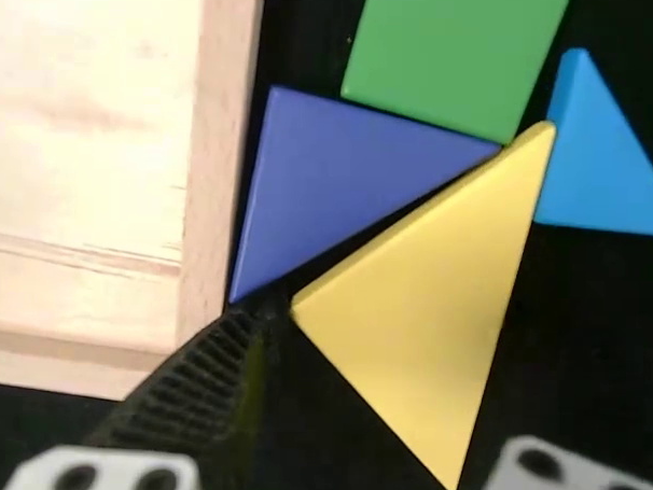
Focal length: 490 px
which one closer to camera, the surface at (473,451) or the surface at (470,13)? Answer: The surface at (470,13).
Find the depth of the surface at (174,292). Answer: 12 cm.
For the log: distance between the surface at (470,13) and the surface at (473,451)? Answer: 11 cm.
